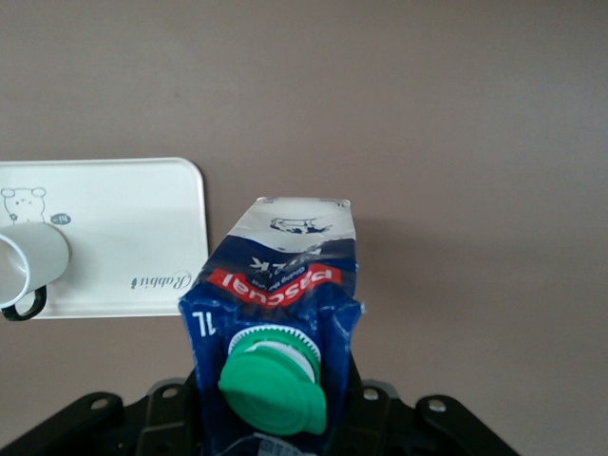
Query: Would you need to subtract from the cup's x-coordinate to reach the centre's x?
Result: No
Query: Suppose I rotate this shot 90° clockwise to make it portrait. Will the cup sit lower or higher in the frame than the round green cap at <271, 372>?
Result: Higher
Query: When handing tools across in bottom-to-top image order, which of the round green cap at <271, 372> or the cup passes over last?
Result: The cup
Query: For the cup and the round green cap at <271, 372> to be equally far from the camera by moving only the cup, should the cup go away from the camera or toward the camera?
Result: Toward the camera
